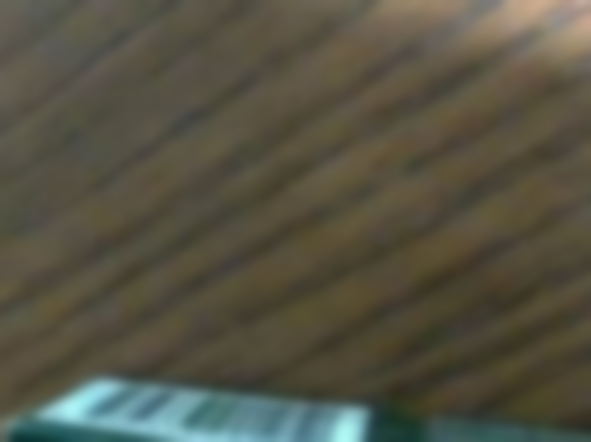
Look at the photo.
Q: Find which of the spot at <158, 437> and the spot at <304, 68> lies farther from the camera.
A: The spot at <304, 68>
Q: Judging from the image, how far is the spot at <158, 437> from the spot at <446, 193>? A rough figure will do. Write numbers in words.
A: Four centimetres
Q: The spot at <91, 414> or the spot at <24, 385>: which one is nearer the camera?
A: The spot at <91, 414>
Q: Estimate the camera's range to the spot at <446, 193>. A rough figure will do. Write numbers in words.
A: Ten centimetres
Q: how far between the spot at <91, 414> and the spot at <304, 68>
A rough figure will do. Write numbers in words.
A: Four centimetres
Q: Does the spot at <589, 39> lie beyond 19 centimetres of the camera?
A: No
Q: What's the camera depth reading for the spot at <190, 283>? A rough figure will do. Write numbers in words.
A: Eleven centimetres
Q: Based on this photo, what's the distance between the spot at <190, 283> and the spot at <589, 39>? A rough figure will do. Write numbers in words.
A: Five centimetres
